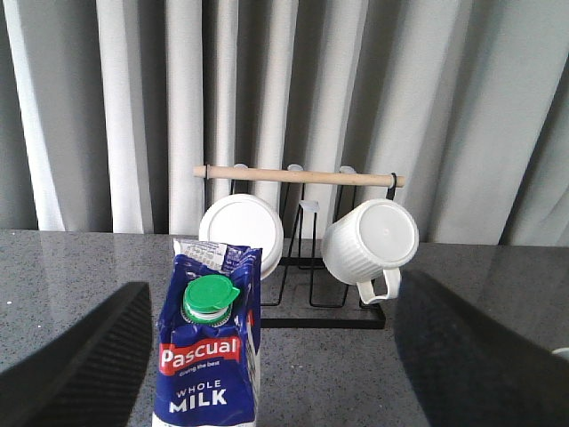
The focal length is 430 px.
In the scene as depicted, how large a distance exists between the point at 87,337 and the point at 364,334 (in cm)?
49.3

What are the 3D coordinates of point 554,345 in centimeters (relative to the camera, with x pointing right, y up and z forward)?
(33.1, -18.6, 54.0)

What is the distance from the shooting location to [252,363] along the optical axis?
0.926 feet

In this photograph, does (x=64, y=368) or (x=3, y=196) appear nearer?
(x=64, y=368)

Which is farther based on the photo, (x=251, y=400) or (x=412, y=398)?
(x=412, y=398)

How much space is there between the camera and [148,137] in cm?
63.0

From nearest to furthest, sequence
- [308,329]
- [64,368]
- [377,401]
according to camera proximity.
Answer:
1. [64,368]
2. [377,401]
3. [308,329]

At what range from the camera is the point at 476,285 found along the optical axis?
64.7 cm

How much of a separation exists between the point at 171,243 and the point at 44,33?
1.070 ft

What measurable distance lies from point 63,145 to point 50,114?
0.047 meters

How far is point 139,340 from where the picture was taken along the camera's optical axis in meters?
0.099

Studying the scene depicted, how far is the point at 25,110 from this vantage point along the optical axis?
577 millimetres

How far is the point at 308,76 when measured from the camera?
2.022 ft

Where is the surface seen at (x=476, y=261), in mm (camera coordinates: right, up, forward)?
(309, -108, 706)

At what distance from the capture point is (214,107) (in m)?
0.599

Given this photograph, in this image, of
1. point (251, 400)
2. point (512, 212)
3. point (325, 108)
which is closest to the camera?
point (251, 400)

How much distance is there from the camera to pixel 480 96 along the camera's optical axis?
648mm

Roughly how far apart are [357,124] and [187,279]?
45.3 cm

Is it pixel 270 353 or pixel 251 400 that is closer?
pixel 251 400

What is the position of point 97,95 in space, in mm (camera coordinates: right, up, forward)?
(-266, 139, 622)

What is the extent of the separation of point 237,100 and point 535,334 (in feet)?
1.631

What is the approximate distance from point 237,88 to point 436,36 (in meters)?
0.271

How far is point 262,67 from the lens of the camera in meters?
0.592
